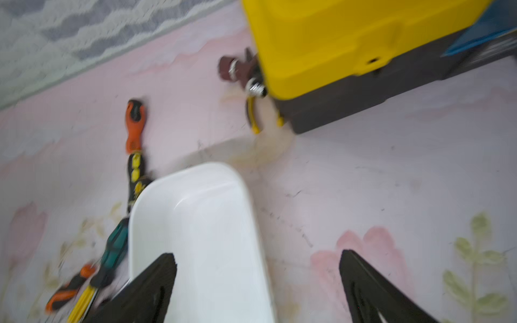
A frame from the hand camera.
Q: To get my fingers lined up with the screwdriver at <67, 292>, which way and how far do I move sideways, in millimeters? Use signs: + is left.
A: +304
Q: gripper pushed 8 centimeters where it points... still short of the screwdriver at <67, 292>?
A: yes
